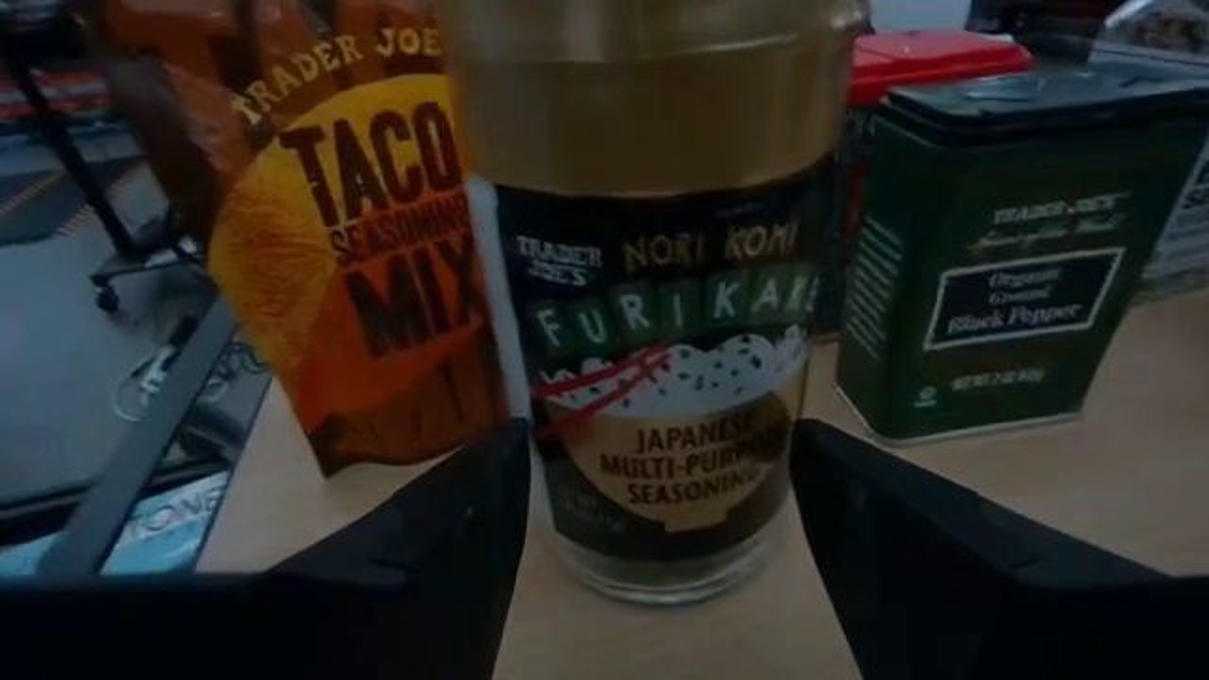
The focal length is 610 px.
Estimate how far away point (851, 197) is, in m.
0.161
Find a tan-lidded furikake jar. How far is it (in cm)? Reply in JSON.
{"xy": [662, 357], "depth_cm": 8.7}
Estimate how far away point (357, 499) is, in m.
0.154
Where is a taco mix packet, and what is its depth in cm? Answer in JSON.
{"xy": [369, 246], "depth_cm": 13.5}
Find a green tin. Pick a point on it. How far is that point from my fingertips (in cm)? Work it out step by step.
Where the fingertips would meet: pixel (665, 453), depth: about 11.0 cm
Green tin: pixel (1002, 267), depth: about 13.1 cm
Forward = object depth - fingertip depth = 13.1 - 11.0 = 2.1 cm
Right of the fingertips: about 7.4 cm
Down from the fingertips: about -3.6 cm
Straight-line distance = sqrt(forward^2 + right^2 + down^2) = sqrt(2.1^2 + 7.4^2 + (-3.6)^2) = 8.5 cm
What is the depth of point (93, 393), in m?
1.971
